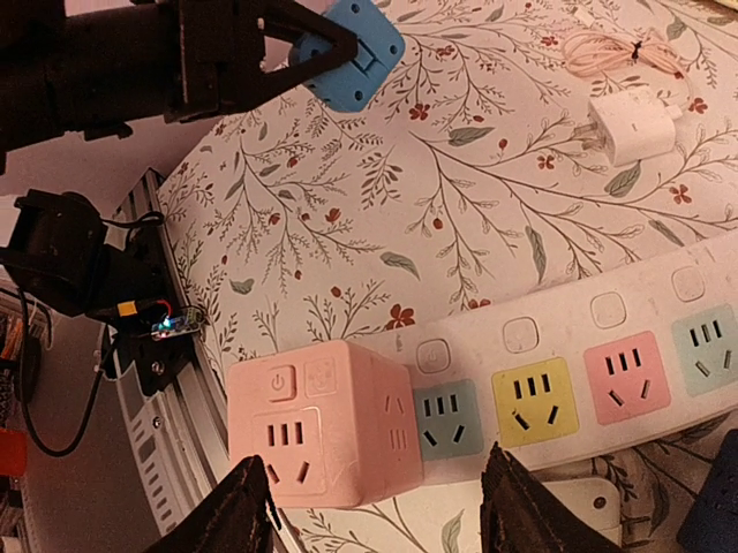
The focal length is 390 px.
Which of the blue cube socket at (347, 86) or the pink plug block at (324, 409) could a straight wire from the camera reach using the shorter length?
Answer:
the pink plug block
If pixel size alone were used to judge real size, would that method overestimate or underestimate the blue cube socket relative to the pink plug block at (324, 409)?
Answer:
underestimate
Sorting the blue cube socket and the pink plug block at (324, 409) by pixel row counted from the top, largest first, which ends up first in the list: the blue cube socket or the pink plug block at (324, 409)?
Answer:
the pink plug block
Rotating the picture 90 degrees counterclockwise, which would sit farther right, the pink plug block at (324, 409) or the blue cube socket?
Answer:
the pink plug block
